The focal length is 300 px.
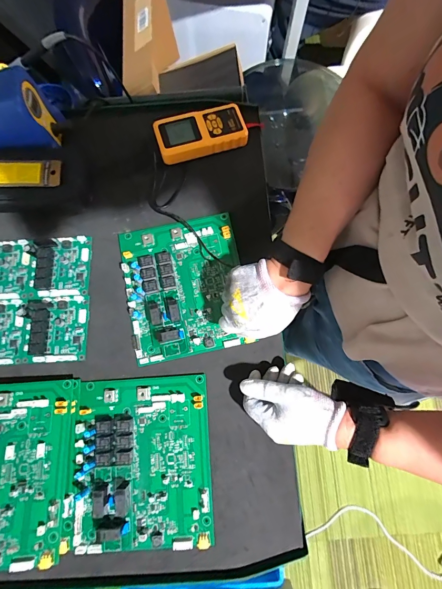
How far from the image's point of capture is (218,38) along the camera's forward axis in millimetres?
1009

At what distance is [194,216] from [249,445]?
339mm

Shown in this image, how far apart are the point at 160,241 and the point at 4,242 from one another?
24.1 centimetres

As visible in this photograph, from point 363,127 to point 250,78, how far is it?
36.46 inches

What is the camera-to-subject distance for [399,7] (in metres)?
0.244

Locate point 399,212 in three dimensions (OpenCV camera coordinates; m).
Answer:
(0.152, -0.070, 0.259)

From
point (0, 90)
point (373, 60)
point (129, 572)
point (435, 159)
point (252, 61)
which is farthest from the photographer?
point (252, 61)

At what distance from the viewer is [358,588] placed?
3.498ft

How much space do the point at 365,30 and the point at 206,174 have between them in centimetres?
105.6

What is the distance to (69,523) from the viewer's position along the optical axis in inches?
14.88

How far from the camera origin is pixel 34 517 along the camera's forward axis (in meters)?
0.356

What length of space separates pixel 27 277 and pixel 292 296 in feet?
1.282

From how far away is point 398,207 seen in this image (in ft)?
0.851

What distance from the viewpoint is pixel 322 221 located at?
1.049 ft

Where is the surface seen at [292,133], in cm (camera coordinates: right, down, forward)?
(23.8, -53.2, 100.1)

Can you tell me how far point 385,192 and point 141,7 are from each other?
697 millimetres

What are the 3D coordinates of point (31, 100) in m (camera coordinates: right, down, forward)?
(-0.275, -0.282, 0.440)

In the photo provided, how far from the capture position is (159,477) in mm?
387

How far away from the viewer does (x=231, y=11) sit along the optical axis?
95.8cm

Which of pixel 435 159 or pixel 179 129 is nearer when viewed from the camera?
pixel 435 159

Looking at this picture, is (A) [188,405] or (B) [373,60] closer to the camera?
(B) [373,60]

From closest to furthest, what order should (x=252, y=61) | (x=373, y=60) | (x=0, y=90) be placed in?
(x=373, y=60) < (x=0, y=90) < (x=252, y=61)
